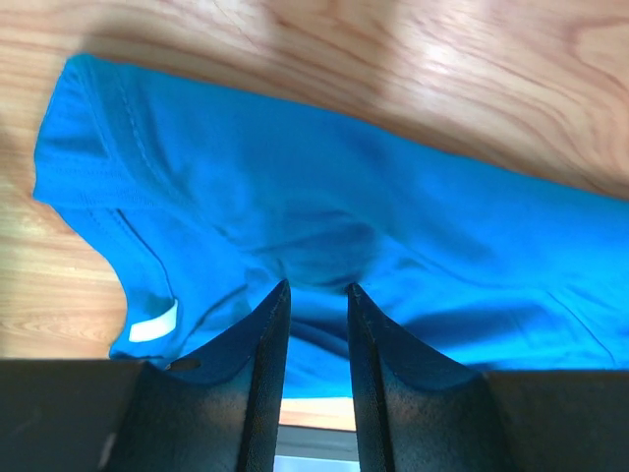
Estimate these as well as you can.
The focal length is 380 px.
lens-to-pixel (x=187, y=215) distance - 4.7 in
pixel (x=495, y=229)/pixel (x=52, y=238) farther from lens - pixel (x=52, y=238)
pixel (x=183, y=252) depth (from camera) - 6.0 in
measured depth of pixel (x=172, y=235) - 5.8 in
